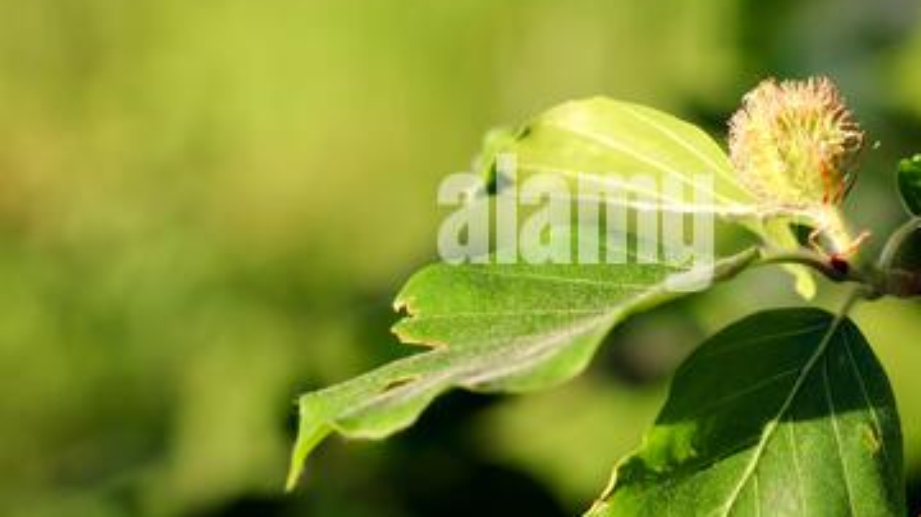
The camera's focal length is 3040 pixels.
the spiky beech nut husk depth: 44.4 centimeters
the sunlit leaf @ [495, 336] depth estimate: 41.6 centimeters
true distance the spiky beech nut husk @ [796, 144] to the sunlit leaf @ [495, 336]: 5.8 centimeters
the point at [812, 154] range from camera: 44.4 centimeters
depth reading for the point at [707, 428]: 42.9 centimeters
